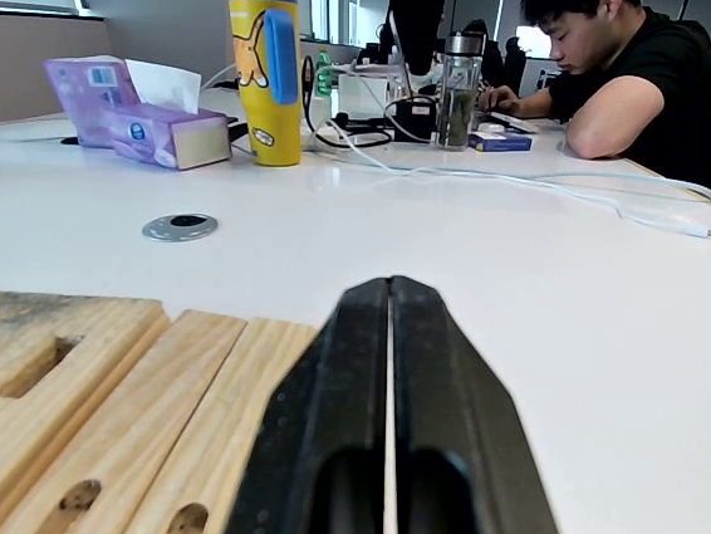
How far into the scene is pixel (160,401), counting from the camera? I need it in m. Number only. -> 0.148
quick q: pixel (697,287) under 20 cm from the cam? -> nope
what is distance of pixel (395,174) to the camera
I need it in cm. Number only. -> 52.5
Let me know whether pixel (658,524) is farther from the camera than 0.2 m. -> nope
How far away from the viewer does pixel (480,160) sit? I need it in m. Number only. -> 0.625
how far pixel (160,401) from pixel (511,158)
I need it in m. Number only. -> 0.650
